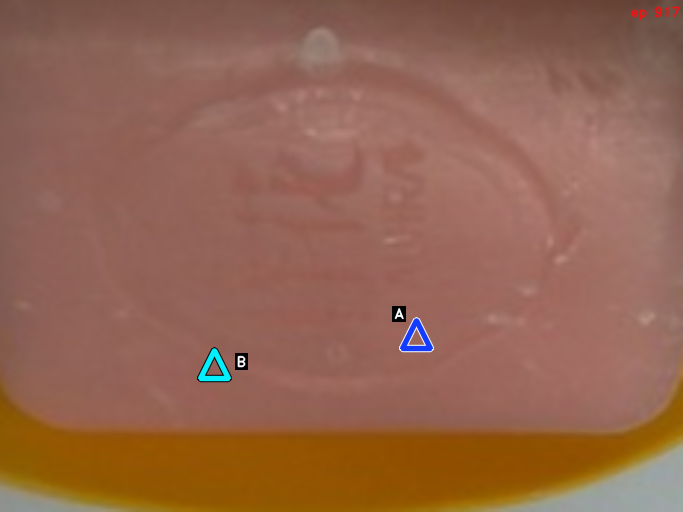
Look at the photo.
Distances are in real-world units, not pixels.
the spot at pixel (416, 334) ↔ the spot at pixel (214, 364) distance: 21 millimetres
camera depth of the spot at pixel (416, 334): 82 millimetres
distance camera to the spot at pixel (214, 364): 85 millimetres
